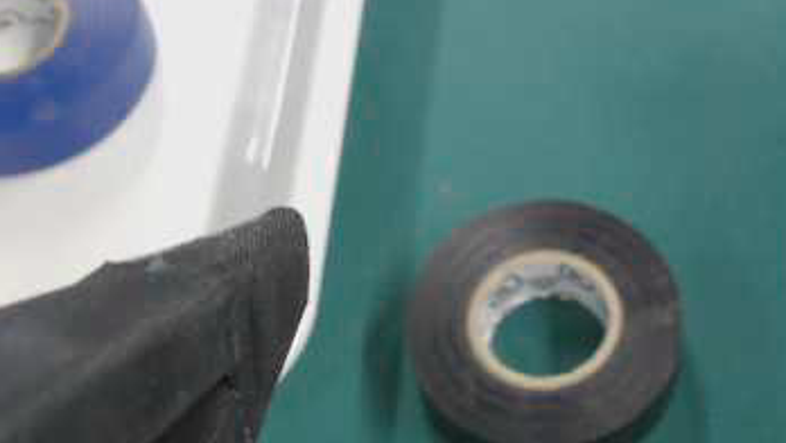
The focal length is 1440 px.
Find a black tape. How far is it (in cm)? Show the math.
Position in the image: (531, 428)
Endpoints: (407, 339), (678, 339)
Span in the image = 678 − 407 = 271 px
Actual span ≈ 6.5 cm
Distance from the camera = focal length × actual span ÷ span in the image = 1440 × 6.5 ÷ 271 = 34.5 cm
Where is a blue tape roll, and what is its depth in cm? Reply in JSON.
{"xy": [10, 44], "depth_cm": 41.0}
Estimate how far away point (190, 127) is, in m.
0.40
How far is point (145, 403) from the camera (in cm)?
11.5
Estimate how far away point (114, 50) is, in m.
0.39
